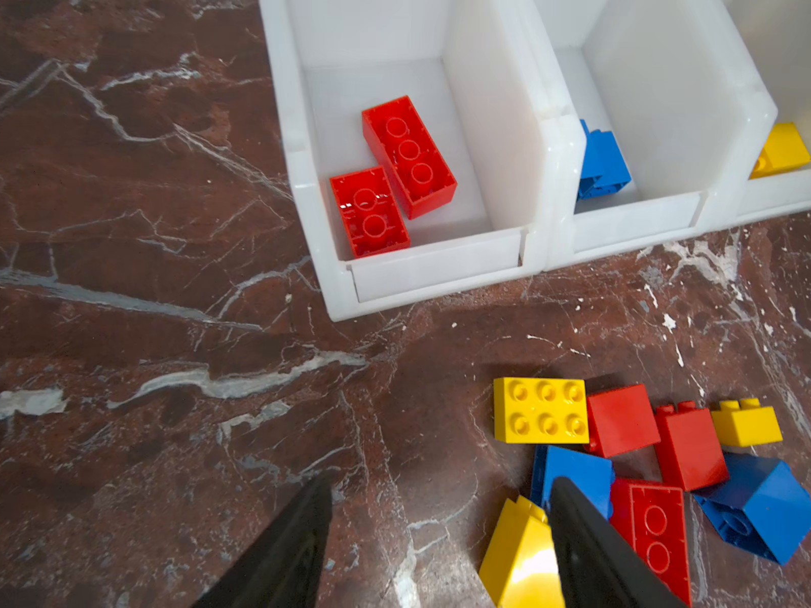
To drag the yellow lego seen at column 540, row 406 toward the centre of the photo, which way should it be pulled, left or right?
left
If the blue brick seen at column 760, row 509 were dragged vertically to the bottom of the photo, would the bottom-left quarter contain it?
no
Is the yellow lego seen at column 540, row 406's pixel column index in the image lower than the blue brick seen at column 760, row 509's?
yes
